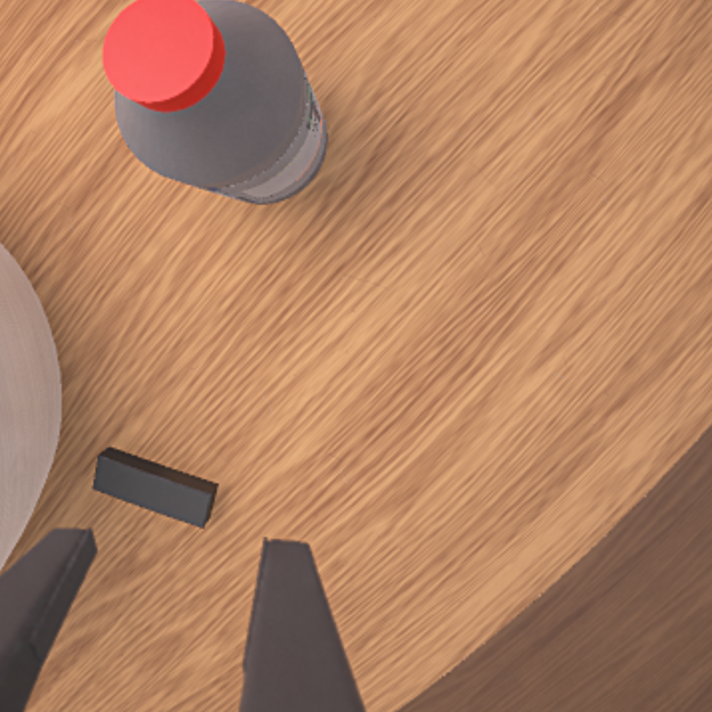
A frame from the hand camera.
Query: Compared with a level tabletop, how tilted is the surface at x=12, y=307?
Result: roughly 77 degrees
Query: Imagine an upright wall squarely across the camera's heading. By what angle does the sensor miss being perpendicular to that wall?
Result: roughly 10 degrees
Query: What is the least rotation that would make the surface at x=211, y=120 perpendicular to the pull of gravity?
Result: roughly 59 degrees
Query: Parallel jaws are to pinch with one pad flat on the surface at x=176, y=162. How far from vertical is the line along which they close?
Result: roughly 59 degrees
